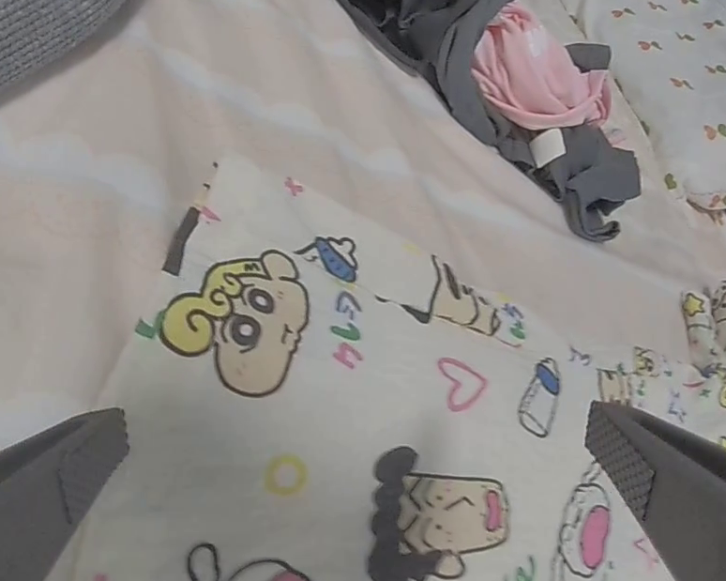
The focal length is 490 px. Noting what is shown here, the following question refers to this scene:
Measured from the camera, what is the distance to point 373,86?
0.848 feet

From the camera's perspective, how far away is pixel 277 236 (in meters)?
0.159

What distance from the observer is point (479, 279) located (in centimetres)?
23.6

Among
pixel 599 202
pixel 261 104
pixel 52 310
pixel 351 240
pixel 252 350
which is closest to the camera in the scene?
pixel 52 310

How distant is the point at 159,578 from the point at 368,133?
20.4 centimetres

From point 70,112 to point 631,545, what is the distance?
297 millimetres

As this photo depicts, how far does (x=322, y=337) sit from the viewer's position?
0.512 ft

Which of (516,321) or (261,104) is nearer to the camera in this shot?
(261,104)

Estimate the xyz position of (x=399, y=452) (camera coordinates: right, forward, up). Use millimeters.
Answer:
(11, 157, -52)

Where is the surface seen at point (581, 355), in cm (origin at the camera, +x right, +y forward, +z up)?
(11.3, 24.7, -3.7)

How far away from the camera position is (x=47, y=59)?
13.4cm

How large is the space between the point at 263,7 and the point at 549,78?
18.8 centimetres

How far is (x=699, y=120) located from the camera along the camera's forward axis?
57.6 centimetres

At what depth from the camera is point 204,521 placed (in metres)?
0.116

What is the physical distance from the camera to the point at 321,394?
14.9 cm

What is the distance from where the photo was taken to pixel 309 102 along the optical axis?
223mm

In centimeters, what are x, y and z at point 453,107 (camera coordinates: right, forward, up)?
(5.9, 29.2, 11.5)

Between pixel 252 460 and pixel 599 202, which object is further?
pixel 599 202

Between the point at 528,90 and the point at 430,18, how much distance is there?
3.14 inches

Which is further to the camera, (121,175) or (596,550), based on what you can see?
(596,550)

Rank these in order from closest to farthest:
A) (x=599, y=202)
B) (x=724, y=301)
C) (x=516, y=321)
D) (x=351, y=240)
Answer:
(x=351, y=240) < (x=516, y=321) < (x=599, y=202) < (x=724, y=301)

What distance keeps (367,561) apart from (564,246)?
0.232 meters

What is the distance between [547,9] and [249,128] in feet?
2.349
